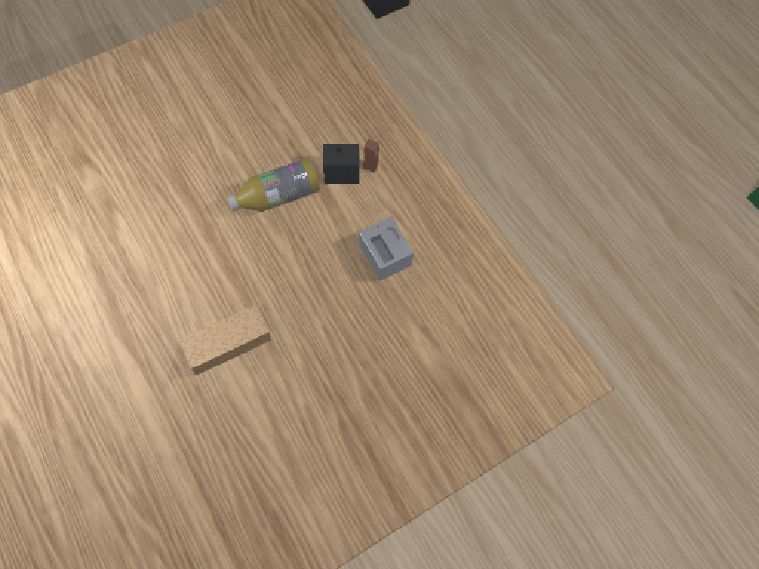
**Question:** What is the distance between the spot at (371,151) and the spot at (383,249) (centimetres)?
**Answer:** 18

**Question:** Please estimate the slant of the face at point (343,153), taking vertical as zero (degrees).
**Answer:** 88

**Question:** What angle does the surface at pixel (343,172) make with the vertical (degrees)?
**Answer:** 1

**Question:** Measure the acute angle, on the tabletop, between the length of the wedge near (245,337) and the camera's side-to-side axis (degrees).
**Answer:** 28

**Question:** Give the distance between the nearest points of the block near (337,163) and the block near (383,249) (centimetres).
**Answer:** 11

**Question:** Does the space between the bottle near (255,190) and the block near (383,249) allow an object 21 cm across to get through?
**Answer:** No

